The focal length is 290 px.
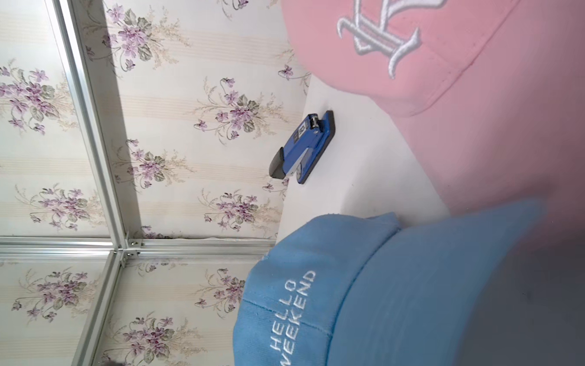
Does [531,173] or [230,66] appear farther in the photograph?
[230,66]

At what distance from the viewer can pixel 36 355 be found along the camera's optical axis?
459mm

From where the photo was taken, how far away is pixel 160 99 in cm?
52.3

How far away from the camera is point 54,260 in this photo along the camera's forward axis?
0.605 meters

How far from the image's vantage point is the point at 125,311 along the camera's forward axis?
1.832ft

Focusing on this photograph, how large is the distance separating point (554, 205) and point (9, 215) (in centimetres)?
85.2

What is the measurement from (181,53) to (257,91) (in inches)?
5.63

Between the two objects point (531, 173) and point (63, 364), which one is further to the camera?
point (63, 364)

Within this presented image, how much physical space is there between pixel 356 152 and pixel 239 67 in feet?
0.945

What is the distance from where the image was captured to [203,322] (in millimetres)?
580

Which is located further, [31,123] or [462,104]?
[31,123]

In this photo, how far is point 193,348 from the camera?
53.6 cm

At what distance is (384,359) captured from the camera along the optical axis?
8.0cm

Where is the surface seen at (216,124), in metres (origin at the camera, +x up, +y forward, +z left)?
(0.107, 0.568, 0.152)

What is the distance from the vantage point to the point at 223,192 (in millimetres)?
660

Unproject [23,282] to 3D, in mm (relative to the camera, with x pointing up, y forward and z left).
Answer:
(-203, 550, 590)

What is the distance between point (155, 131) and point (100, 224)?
27.4cm

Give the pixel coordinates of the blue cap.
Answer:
[335,334]
